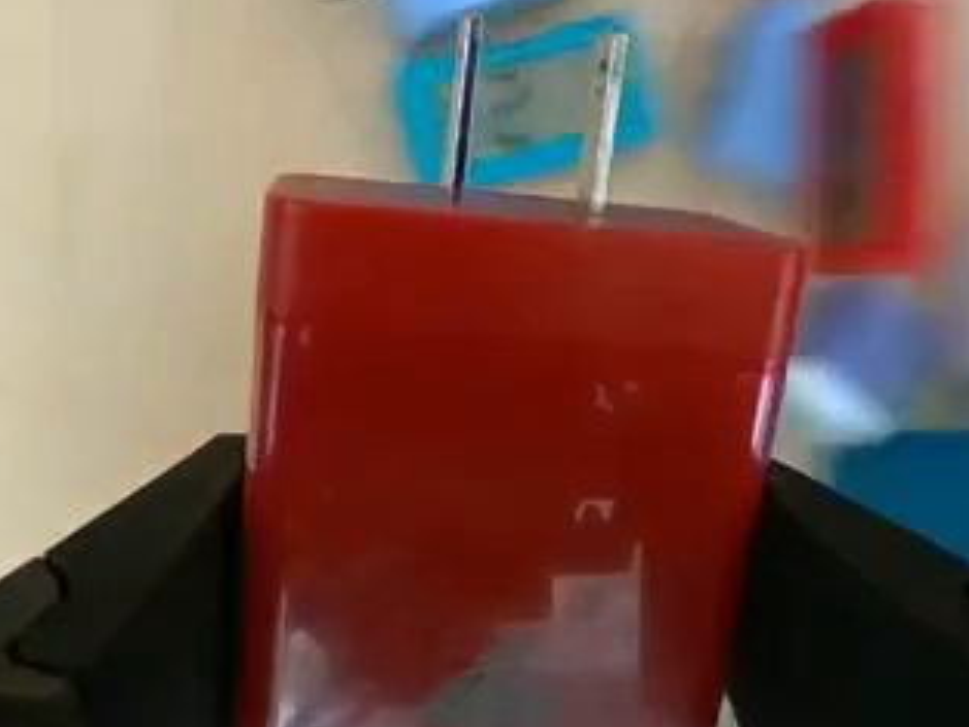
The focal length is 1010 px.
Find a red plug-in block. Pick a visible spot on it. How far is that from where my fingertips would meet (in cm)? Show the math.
Where the fingertips would meet: at (467, 479), depth ~ 11.0 cm
Red plug-in block: at (496, 511), depth ~ 8.3 cm
Forward = object depth - fingertip depth = 8.3 - 11.0 = -2.7 cm
Right of the fingertips ~ 0.0 cm
Down from the fingertips ~ -0.2 cm
Total distance = sqrt(forward**2 + right**2 + down**2) = sqrt((-2.7)**2 + 0.0**2 + (-0.2)**2) = 2.7 cm
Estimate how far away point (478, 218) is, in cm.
7.8
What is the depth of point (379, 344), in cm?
8.0
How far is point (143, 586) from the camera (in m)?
0.071
